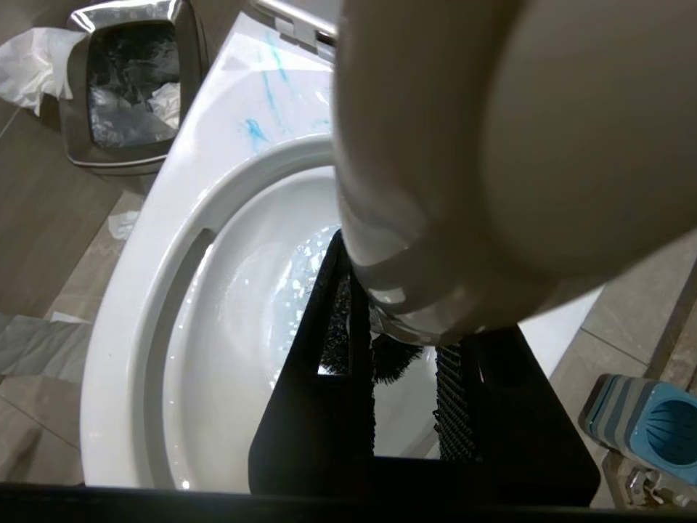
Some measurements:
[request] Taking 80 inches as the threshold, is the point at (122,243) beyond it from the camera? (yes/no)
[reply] no
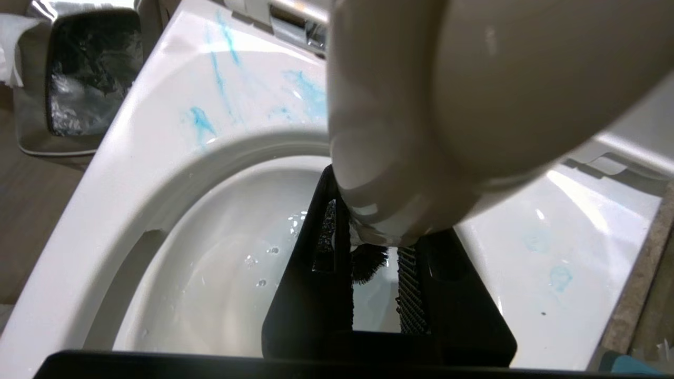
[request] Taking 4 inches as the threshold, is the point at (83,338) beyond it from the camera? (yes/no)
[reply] yes
